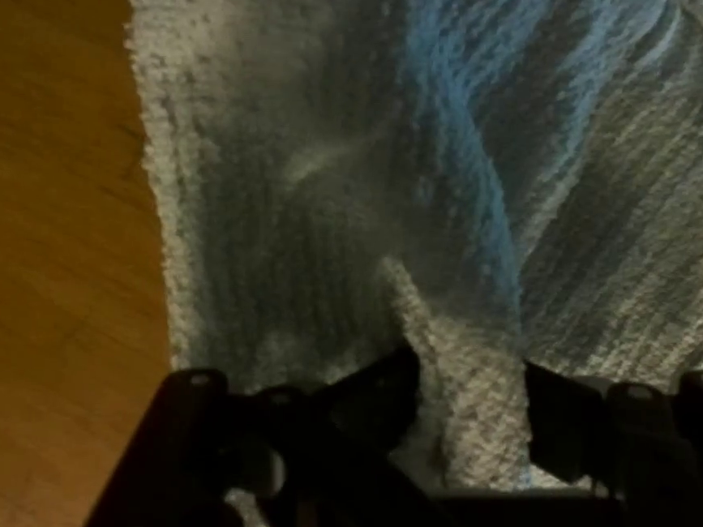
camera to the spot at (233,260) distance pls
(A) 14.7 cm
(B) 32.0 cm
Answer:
A
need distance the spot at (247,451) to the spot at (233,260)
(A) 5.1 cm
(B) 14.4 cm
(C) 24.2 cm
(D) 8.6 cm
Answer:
A
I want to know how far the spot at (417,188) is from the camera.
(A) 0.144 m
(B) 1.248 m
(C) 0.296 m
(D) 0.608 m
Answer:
A
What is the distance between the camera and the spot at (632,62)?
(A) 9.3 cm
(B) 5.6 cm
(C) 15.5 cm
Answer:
C
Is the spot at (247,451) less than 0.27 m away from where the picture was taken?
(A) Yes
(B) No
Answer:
A
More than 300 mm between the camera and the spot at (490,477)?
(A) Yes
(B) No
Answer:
B
